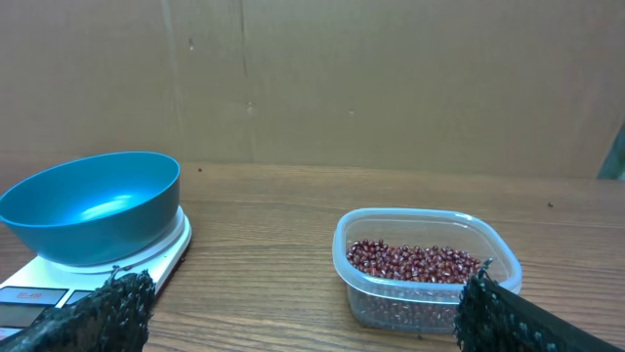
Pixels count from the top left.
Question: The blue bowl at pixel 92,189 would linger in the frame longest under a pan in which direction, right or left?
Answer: Left.

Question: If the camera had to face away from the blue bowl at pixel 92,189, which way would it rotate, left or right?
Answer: Right.

